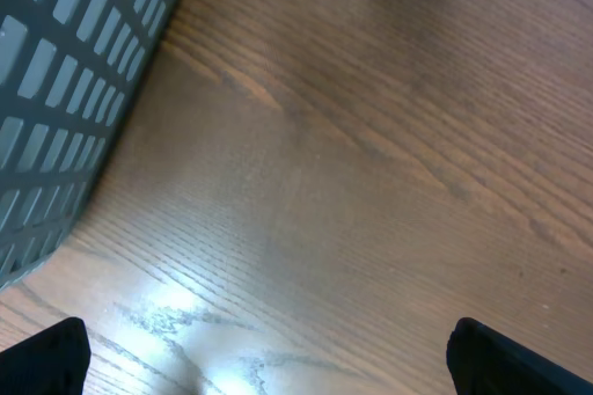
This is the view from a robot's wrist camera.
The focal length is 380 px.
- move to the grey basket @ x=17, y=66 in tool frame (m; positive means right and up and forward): [-0.099, +0.057, +0.087]
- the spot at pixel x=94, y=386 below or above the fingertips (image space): below
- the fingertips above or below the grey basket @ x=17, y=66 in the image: below
